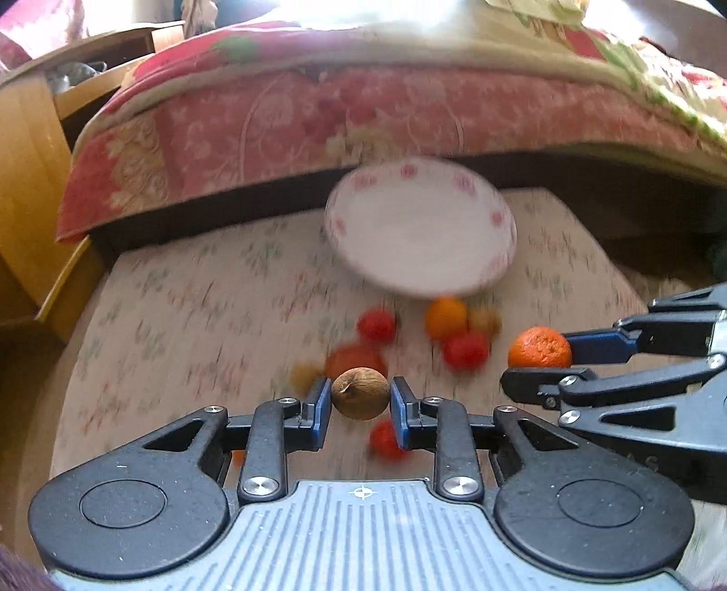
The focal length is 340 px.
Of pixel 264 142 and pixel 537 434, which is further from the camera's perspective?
pixel 264 142

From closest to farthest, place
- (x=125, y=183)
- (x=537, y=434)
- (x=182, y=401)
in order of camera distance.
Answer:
(x=537, y=434) < (x=182, y=401) < (x=125, y=183)

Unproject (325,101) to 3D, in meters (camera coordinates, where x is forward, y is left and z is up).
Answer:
(0.309, 0.039, 0.215)

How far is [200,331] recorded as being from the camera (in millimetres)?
281

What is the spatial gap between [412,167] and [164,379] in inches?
12.90

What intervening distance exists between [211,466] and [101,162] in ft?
1.345

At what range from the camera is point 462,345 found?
23.4 centimetres

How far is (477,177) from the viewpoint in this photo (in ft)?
1.093

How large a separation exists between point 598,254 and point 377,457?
32.1cm

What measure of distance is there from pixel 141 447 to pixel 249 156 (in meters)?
0.336

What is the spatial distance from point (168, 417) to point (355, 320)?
0.571 feet

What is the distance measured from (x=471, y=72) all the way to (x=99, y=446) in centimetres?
52.0

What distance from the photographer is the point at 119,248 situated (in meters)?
0.359

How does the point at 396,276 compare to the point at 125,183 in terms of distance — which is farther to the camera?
the point at 125,183

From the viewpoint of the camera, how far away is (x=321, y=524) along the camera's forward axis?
0.050 meters

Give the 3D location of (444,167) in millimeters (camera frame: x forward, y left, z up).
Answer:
(347, -91, 153)

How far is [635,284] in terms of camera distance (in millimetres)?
541

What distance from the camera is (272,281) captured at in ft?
1.037

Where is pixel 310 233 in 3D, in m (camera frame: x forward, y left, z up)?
(0.359, 0.056, 0.079)

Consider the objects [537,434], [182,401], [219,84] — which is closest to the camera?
[537,434]

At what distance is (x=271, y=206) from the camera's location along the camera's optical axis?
0.374m

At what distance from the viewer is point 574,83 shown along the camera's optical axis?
1.017 ft

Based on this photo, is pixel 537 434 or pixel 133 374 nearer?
pixel 537 434
